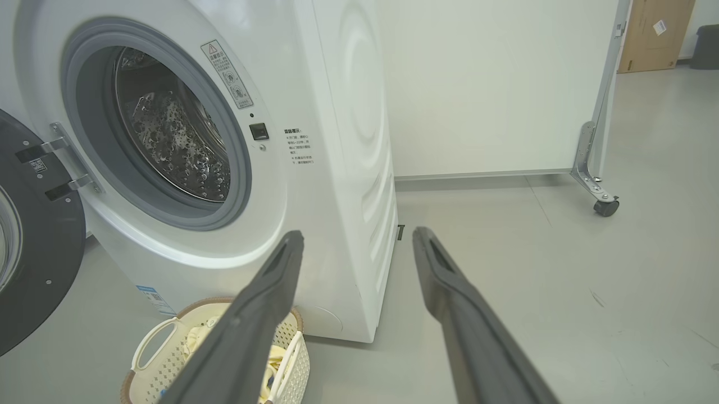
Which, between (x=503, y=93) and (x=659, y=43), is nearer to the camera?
(x=503, y=93)

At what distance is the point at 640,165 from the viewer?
0.982 meters

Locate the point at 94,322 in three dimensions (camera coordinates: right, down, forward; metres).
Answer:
(-0.759, 0.355, 0.776)

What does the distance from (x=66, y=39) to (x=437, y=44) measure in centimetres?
81.5

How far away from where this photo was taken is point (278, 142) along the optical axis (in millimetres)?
358

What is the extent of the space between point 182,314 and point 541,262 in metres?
0.830

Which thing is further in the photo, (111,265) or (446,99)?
(111,265)

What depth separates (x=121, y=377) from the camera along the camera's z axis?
1.992 ft

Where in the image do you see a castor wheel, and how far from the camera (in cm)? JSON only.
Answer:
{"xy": [605, 206], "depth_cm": 77.9}

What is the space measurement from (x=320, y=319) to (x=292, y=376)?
0.120 m

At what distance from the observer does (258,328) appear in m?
0.072

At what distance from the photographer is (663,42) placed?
2.188 meters

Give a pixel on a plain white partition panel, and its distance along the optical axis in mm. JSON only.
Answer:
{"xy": [477, 84], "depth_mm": 846}

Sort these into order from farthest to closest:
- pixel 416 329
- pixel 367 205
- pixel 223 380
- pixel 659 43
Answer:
pixel 659 43, pixel 416 329, pixel 367 205, pixel 223 380

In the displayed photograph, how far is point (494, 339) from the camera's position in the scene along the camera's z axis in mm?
69

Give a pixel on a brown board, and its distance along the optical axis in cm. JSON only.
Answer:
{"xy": [655, 33], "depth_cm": 216.9}

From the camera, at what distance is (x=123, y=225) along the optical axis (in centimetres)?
54.7

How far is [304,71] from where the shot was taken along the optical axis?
0.968ft

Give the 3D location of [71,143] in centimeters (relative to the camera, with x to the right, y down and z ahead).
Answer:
(-49.3, -9.9, 46.2)

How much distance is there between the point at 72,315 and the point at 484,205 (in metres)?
1.360
